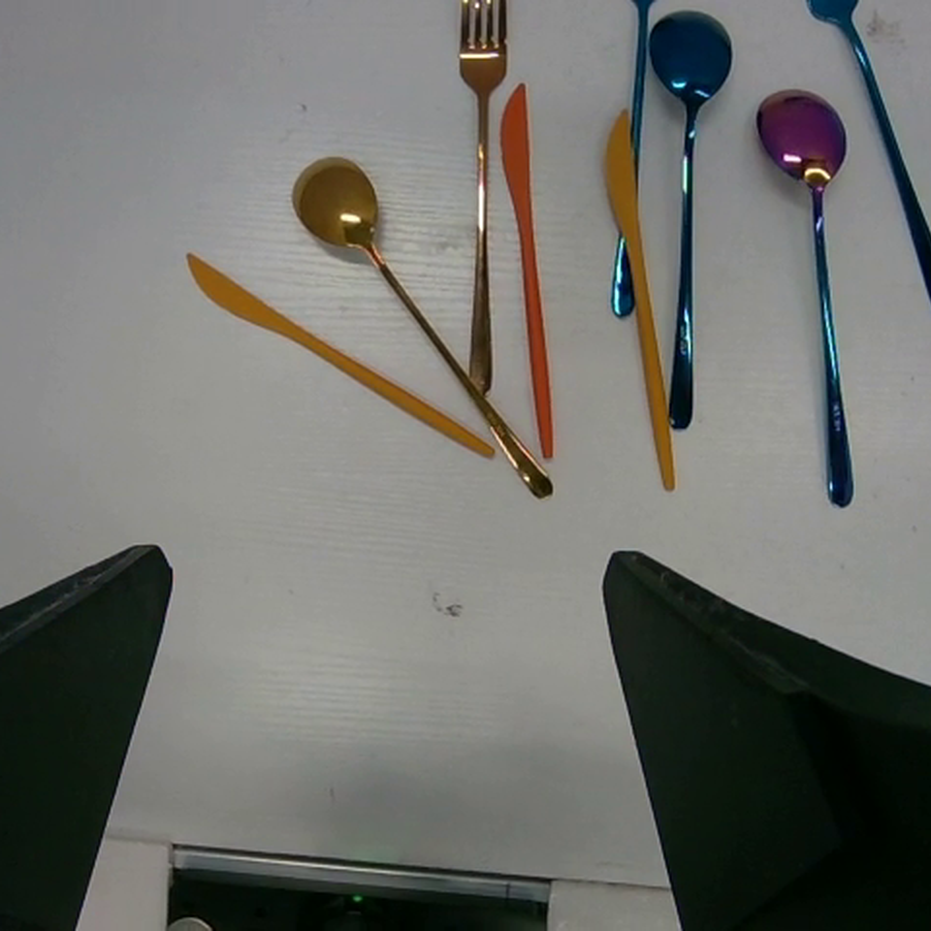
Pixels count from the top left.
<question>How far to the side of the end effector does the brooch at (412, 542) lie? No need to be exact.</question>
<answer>not in view</answer>
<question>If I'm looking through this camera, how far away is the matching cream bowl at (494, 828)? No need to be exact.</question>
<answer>not in this picture</answer>
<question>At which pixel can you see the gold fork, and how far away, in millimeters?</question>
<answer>(481, 175), 379 mm</answer>
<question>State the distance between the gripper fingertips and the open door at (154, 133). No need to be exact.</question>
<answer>not in frame</answer>
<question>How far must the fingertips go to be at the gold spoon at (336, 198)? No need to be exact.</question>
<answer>276 mm</answer>
